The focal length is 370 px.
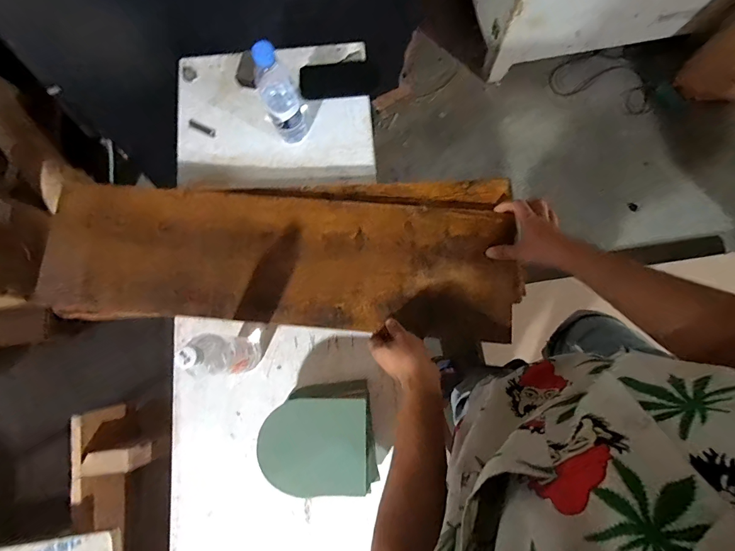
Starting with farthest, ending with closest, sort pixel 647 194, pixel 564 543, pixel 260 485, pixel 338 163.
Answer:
pixel 647 194 → pixel 338 163 → pixel 260 485 → pixel 564 543

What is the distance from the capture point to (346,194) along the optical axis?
694mm

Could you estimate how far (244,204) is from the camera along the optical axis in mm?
676

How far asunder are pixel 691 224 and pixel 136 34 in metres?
2.365

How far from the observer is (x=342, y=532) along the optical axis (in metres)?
0.634

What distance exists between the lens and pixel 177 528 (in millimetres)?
653

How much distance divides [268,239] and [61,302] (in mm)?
387

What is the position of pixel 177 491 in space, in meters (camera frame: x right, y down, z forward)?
(-0.340, 0.386, 0.665)

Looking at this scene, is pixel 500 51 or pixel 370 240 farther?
pixel 500 51

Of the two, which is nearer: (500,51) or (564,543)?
(564,543)

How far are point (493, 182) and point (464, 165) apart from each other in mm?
1122

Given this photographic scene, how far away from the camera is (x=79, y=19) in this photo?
1.237 m

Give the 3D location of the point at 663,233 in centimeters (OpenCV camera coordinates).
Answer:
(131.2, -18.8, 164.9)

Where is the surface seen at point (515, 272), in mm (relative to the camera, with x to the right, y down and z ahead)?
(260, -5, 654)

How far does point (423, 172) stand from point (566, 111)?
0.658 m

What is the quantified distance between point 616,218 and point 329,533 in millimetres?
1766

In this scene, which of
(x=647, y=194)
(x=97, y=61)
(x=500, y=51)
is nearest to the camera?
(x=97, y=61)

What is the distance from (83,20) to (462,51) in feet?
4.807

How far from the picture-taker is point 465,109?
5.391 feet

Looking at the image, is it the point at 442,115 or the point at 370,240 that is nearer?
the point at 370,240

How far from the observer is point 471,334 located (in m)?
0.651

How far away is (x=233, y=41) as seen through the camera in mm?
1570

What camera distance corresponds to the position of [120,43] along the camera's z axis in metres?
1.323
